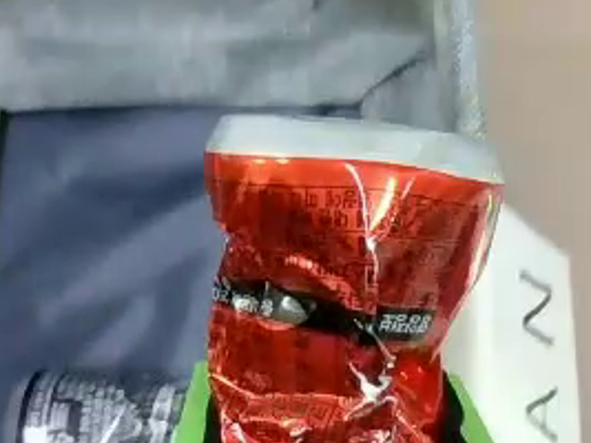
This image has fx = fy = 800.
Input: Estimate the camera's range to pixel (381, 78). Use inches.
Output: It's 13 inches away.
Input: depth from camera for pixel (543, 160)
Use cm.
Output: Estimated at 34 centimeters.
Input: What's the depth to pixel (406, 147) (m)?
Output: I'd estimate 0.12 meters.
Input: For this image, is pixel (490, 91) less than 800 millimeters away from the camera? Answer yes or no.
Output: yes
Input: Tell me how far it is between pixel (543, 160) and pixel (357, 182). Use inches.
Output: 10 inches
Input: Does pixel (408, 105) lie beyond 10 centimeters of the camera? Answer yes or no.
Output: yes
